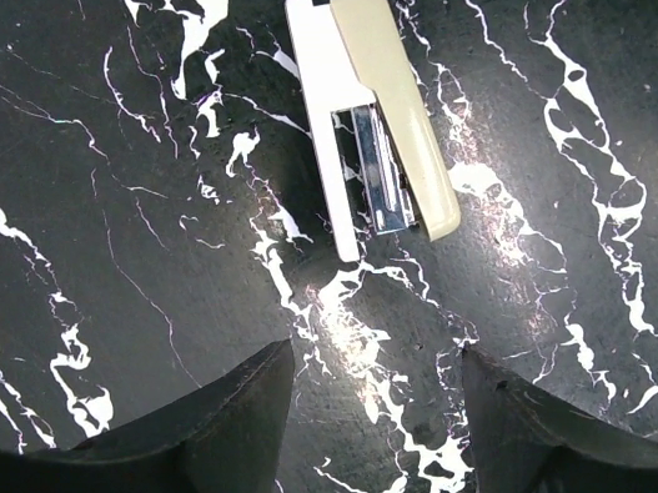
How far are the gripper fingertips from the small cream stapler at pixel (x=352, y=64) (mm)? 109
